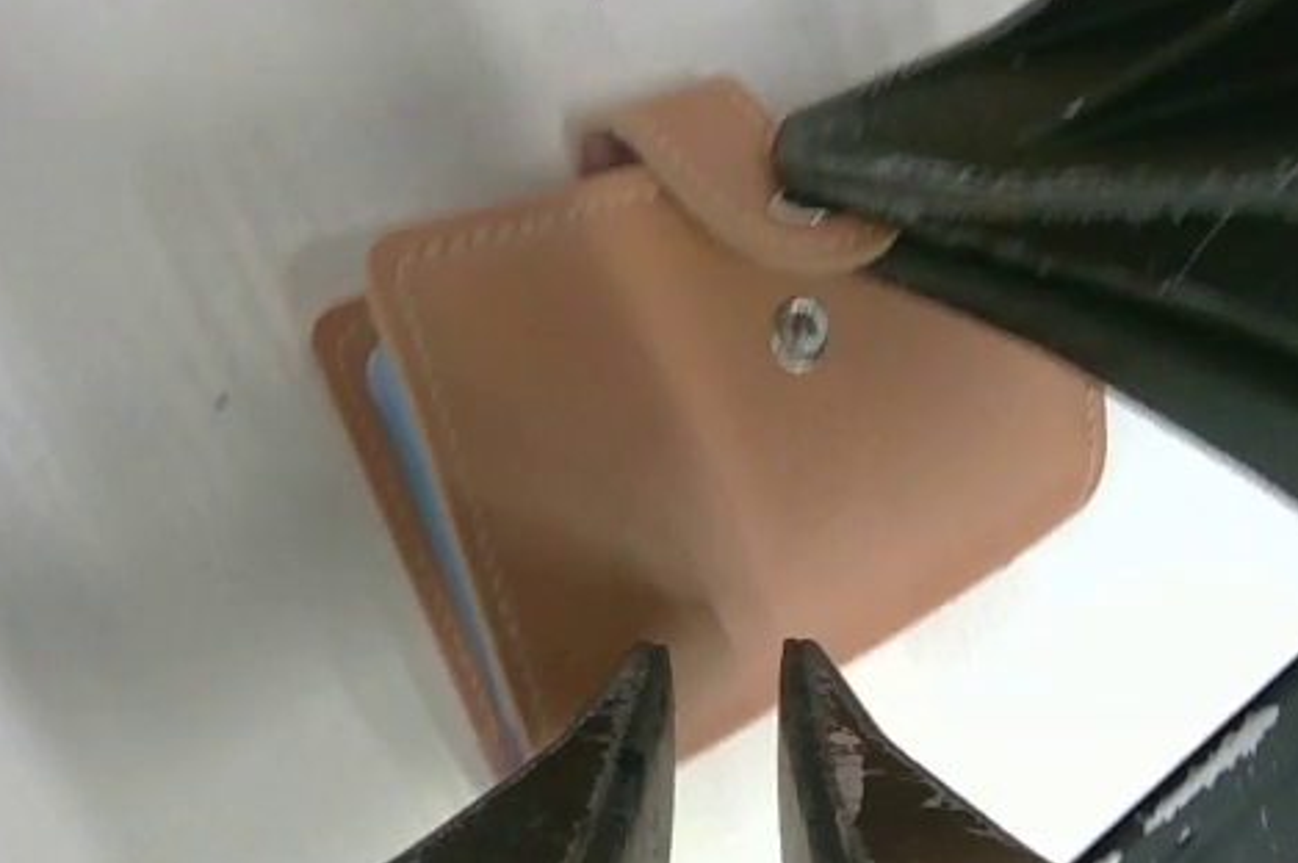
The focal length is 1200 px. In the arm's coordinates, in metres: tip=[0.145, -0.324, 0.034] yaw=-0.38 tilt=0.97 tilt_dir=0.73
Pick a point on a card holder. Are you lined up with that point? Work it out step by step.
Card holder: at (709, 449)
Spot straight below the gripper: (621, 641)
Gap right in the picture ≈ 0.002 m
Gap up in the picture ≈ 0.027 m
Picture right, in the arm's axes = (cos(yaw), sin(yaw)) = (cos(-0.38), sin(-0.38)) = (0.929, -0.371)
Picture up, in the arm's axes = (-sin(yaw), cos(yaw)) = (0.371, 0.929)
Move = gap right * picture right + gap up * picture up = 0.002 * (0.929, -0.371) + 0.027 * (0.371, 0.929) = (0.012, 0.024) m
Target = tip + move = (0.145, -0.324) + (0.012, 0.024) = (0.157, -0.300) m
Distance to move = sqrt(0.012^2 + 0.024^2) = 0.027 m
Lined up (within 0.02 m)? 0.027 >= 0.02, so no
